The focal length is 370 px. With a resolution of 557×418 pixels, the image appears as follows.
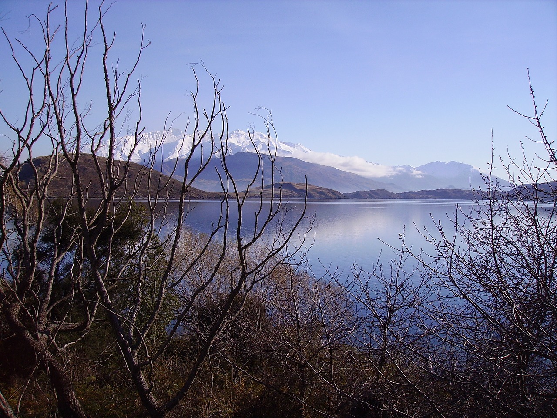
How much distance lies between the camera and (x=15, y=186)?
12.2 ft

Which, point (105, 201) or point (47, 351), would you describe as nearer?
point (105, 201)

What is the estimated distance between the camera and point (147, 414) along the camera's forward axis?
285 inches

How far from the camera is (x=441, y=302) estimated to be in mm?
5664

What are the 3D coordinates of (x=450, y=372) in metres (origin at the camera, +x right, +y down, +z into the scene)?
(1.52, 1.44, 3.23)

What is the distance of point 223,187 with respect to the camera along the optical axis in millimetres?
2576

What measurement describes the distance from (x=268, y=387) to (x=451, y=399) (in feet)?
16.0

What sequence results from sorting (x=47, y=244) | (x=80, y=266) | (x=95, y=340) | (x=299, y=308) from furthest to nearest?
(x=47, y=244), (x=95, y=340), (x=299, y=308), (x=80, y=266)

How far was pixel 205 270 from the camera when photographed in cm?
1919

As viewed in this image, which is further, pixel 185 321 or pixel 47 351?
pixel 185 321

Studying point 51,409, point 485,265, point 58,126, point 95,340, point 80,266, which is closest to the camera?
point 58,126

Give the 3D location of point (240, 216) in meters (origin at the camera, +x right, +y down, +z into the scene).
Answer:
(-0.27, 0.05, 2.64)

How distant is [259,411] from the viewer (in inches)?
291

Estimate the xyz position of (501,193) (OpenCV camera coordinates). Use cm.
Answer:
(321, -22, 526)

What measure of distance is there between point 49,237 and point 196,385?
31.2ft

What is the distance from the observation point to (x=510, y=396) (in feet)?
10.7

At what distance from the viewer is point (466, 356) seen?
4.80 meters

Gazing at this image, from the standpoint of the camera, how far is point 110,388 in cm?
855

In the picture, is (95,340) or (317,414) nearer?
(317,414)

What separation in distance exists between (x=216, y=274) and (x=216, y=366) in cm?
767

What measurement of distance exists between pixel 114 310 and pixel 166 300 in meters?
10.4

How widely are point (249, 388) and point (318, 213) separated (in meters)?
55.6

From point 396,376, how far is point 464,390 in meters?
2.29
